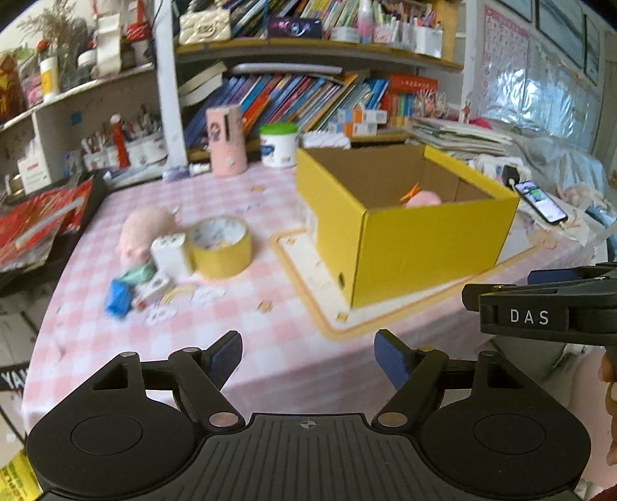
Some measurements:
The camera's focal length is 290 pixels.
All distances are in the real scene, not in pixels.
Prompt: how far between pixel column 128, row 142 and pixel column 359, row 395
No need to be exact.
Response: Somewhere around 89 cm.

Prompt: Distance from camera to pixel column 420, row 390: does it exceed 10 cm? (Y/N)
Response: N

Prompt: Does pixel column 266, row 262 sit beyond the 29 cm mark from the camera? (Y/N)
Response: Y

